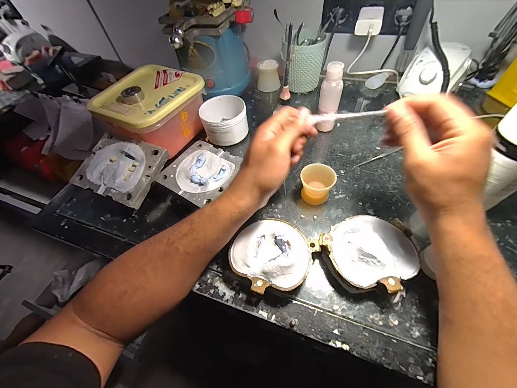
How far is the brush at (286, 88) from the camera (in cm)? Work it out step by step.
Edges: (289, 23), (286, 101)
Actual size parallel to the image plane ≈ 12.3 cm
Apparent size = √((289 − 286)² + (101 − 23)²) = 78 px
Focal length ≈ 220 px
Distance = focal length × actual size / apparent size = 220 × 12.3 / 78 = 34.7 cm
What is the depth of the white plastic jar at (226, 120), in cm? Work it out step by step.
Edges: (224, 94), (224, 146)
Actual size parallel to the image plane ≈ 10.6 cm
Apparent size = 146 − 94 = 52 px
Distance = focal length × actual size / apparent size = 220 × 10.6 / 52 = 44.8 cm
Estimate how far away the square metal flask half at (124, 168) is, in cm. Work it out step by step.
Edges: (82, 162), (150, 189)
Actual size parallel to the image plane ≈ 12.6 cm
Apparent size = √((150 − 82)² + (189 − 162)²) = 73 px
Distance = focal length × actual size / apparent size = 220 × 12.6 / 73 = 38.0 cm
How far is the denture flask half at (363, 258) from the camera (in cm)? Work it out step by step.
Edges: (321, 250), (417, 250)
Actual size parallel to the image plane ≈ 12.5 cm
Apparent size = 417 − 321 = 96 px
Distance = focal length × actual size / apparent size = 220 × 12.5 / 96 = 28.6 cm
